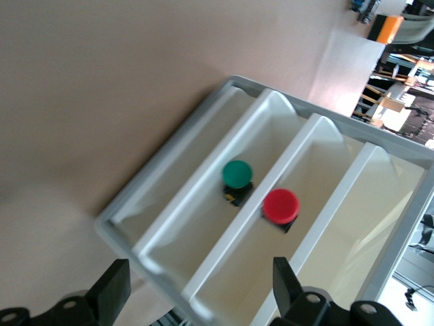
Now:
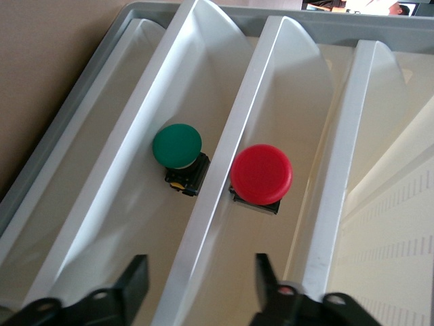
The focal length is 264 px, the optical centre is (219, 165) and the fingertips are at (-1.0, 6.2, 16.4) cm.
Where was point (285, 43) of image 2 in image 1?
[321, 129]
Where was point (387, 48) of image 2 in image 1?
[384, 151]
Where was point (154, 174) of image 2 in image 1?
[218, 187]
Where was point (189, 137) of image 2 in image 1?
[245, 171]
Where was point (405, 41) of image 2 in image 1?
[396, 151]
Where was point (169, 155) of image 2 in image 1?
[231, 178]
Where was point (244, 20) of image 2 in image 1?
[300, 108]
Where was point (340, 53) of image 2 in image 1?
[357, 144]
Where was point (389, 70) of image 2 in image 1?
[384, 165]
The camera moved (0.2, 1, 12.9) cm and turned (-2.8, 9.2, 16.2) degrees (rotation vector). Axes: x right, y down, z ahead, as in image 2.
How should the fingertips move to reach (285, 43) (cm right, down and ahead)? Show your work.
Match in image 1: (321, 129)
Lens distortion: small
With the camera's turn undone = (321, 129) rotated by (2.8, -9.2, -16.2) degrees = (261, 97)
Shift in y = 97 - 43 = 54 px
Pixels from centre = 97 - 165 = -68 px
Depth = (focal length × move down - pixels from centre × move ahead) / shift = (264 × 1 - (-68) × 12.9) / 54 = (264 - (-877.2)) / 54 = 1141.2 / 54 = 21.1 cm
Right of the camera ≈ 5.4 cm
Down from the camera ≈ -9.9 cm
Offset = (right, down, depth) - fingertips = (5.4, -9.9, 21.1) - (-1.0, 6.2, 16.4) = (6.4, -16.1, 4.7) cm
Would closing now pinch that exact spot? no
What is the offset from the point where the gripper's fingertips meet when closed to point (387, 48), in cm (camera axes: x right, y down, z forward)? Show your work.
Match in image 1: (384, 151)
Lens distortion: small
With the camera's turn undone = (384, 151) rotated by (2.8, -9.2, -16.2) degrees = (320, 103)
Shift in x = 320 - 387 = -67 px
Pixels from centre = 320 - 219 = 101 px
Depth = (focal length × move right - pixels from centre × move ahead) / shift = (264 × 0.2 - 101 × 12.9) / (-67) = (52.8 - 1302.9) / (-67) = -1250.1 / (-67) = 18.7 cm
Right of the camera ≈ 12.1 cm
Down from the camera ≈ -8.4 cm
Offset = (right, down, depth) - fingertips = (12.1, -8.4, 18.7) - (-1.0, 6.2, 16.4) = (13.1, -14.6, 2.3) cm
Would closing now pinch that exact spot? no
